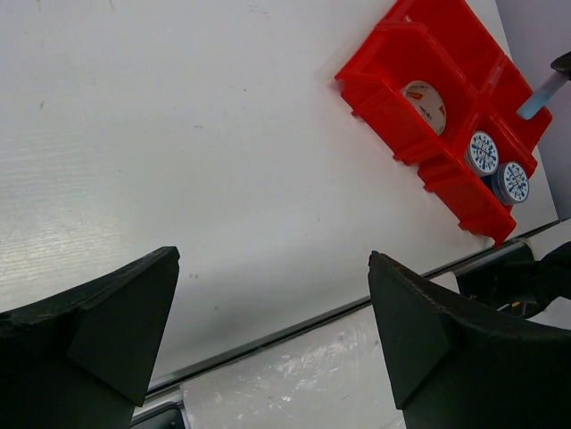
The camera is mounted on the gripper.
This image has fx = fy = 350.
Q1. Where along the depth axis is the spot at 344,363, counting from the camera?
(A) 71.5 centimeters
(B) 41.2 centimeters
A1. B

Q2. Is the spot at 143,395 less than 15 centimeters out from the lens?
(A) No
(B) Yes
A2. B

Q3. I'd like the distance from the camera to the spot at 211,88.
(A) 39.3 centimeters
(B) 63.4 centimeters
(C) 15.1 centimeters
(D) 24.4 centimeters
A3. A

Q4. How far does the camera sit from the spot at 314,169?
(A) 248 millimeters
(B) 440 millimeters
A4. B

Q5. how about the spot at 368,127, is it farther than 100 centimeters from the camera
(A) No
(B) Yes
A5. A

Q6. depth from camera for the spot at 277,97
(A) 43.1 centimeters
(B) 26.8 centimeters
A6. A

